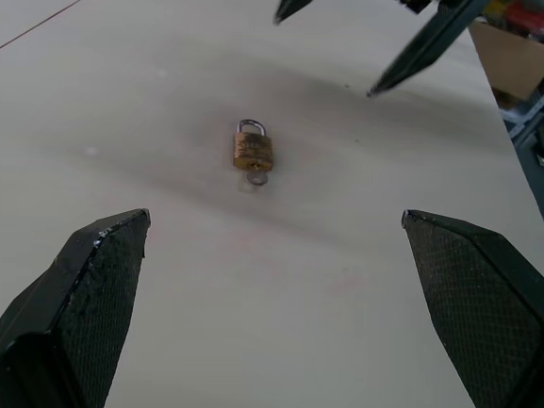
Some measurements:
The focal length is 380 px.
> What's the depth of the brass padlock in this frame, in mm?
Close to 214 mm.
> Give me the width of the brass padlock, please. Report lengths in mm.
Somewhere near 23 mm.
